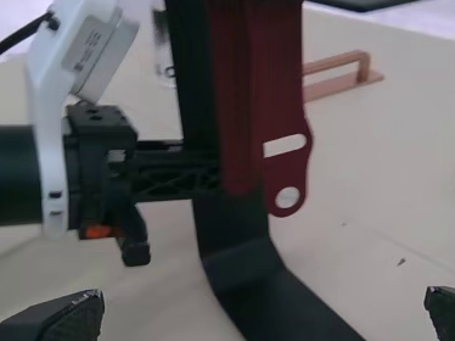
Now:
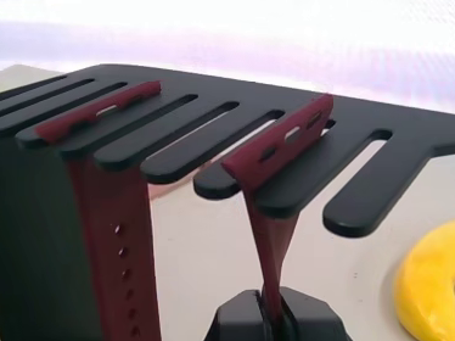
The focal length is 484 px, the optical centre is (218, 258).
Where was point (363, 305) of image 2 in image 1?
[453, 192]
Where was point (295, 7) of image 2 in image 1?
out of view
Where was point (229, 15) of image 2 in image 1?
out of view
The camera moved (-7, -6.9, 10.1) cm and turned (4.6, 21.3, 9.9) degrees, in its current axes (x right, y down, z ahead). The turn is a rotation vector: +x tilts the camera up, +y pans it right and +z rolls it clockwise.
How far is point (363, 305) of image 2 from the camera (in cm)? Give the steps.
Same point in image 1: (453, 192)
Lens distortion: small
With the camera's turn undone = (453, 192) rotated by (-4.6, -21.3, -9.9) degrees = (247, 215)
Disparity in x = 247 - 363 = -116 px
Pixels from centre = 247 - 218 = 29 px
Depth = (focal length × move right - pixels from centre × move ahead) / disparity = (484 × (-7) - 29 × 10.1) / (-116) = (-3388 - 292.9) / (-116) = -3680.9 / (-116) = 31.7 cm
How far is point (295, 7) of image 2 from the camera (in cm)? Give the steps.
Same point in image 1: out of view, so can't triangulate
Estimated depth ≈ 62.9 cm
